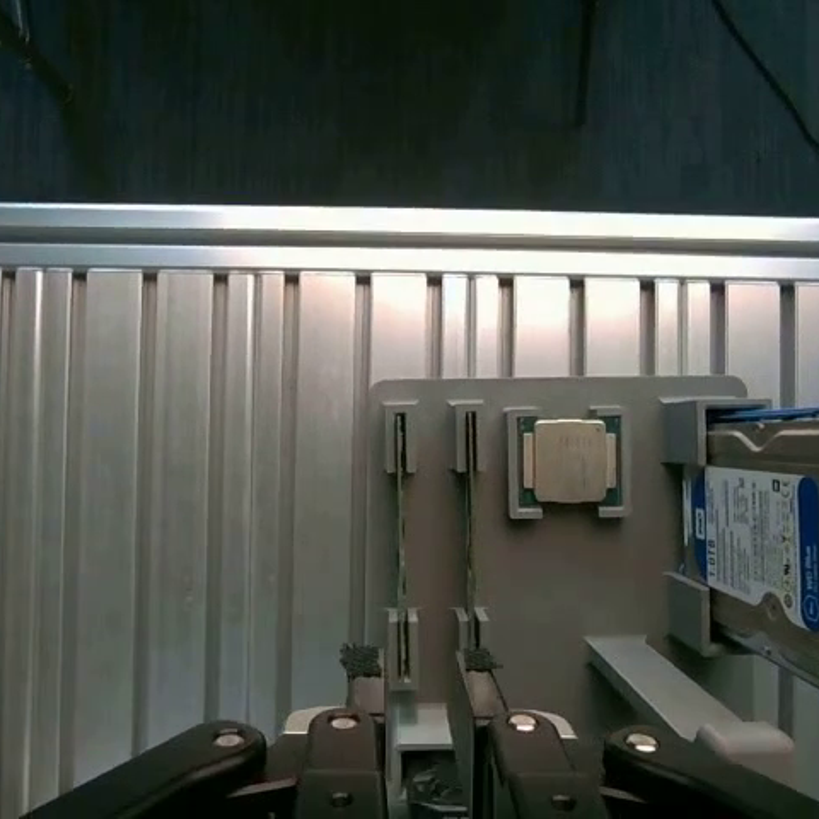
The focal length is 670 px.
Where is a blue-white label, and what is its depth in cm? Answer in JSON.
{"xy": [753, 521], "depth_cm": 29.1}
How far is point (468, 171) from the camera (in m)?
1.24
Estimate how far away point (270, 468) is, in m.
0.37
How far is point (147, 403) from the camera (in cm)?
37.3
